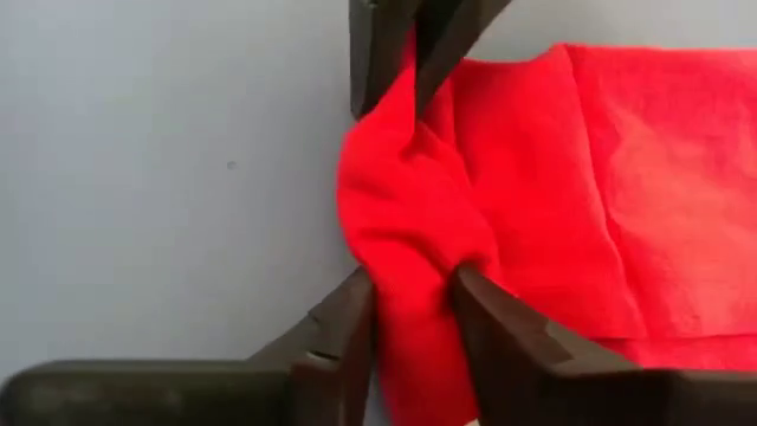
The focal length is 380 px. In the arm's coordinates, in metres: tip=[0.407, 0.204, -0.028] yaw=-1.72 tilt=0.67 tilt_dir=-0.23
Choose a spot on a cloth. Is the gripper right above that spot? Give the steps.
Cloth: pixel (565, 178)
Where the gripper would land: (416, 279)
Gap right in the picture ≈ 0.048 m
Gap up in the picture ≈ 0.032 m
Picture right, in the arm's axes = (cos(yaw), sin(yaw)) = (cos(-1.72), sin(-1.72)) = (-0.149, -0.989)
Picture up, in the arm's axes = (-sin(yaw), cos(yaw)) = (0.989, -0.149)
Move = gap right × picture right + gap up × picture up = 0.048 × (-0.149, -0.989) + 0.032 × (0.989, -0.149) = (0.024, -0.052) m
New position = tip + move = (0.407, 0.204) + (0.024, -0.052) = (0.431, 0.152) m
Distance to move = √(0.024² + (-0.052)²) = 0.057 m
Lined up (within 0.02 m)? 0.057 ≥ 0.02, so no
